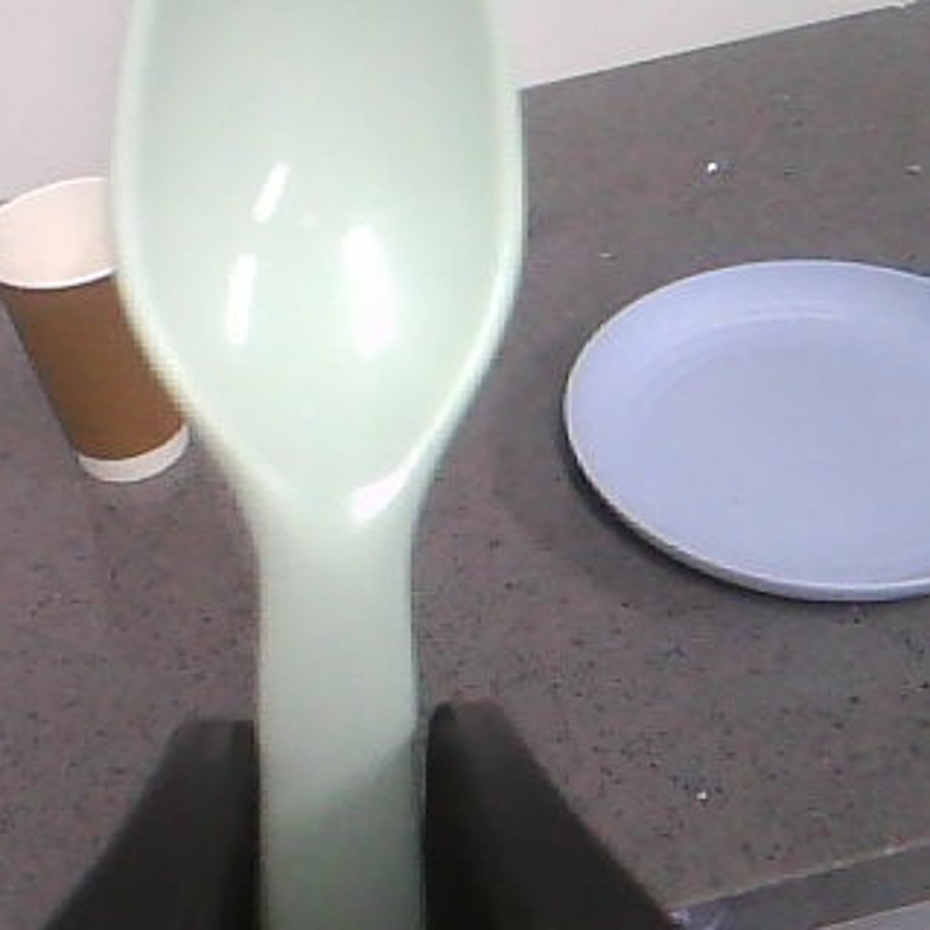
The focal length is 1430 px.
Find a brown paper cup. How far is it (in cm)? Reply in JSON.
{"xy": [45, 246], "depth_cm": 67.4}
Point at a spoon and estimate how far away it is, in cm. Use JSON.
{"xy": [316, 167], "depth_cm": 15.0}
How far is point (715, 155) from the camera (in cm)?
86.5
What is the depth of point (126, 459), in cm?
70.1
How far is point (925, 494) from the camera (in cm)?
62.6
